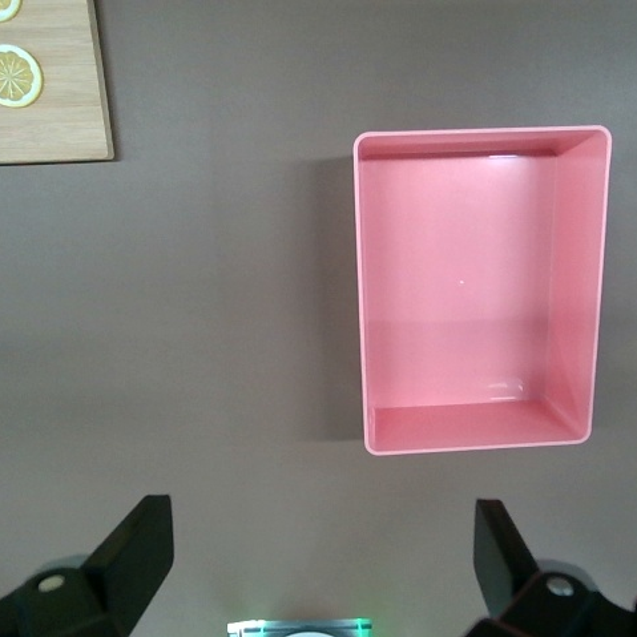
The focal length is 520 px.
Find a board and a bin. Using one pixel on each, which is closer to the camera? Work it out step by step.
Board: at (13, 107), depth ≈ 52.4 cm
Bin: at (466, 294), depth ≈ 60.2 cm
Compare the depths: 52.4 < 60.2
Closer to the camera: board
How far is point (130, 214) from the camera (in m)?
0.567
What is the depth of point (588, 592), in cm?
10.3
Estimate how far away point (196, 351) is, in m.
0.606
